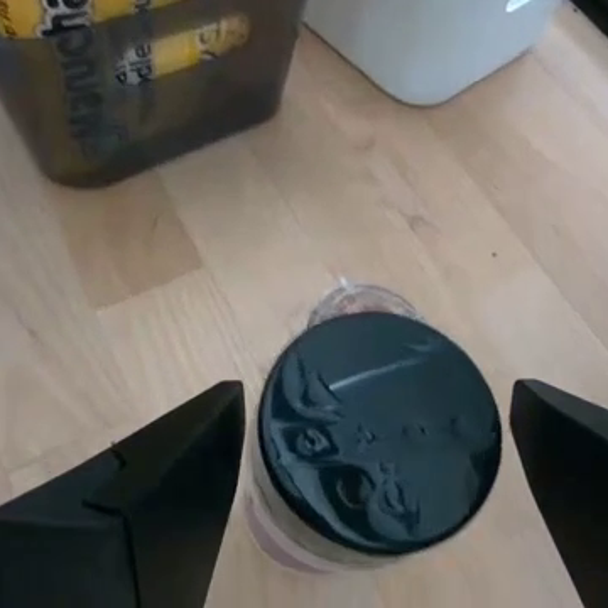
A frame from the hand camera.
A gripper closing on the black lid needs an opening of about 41mm.
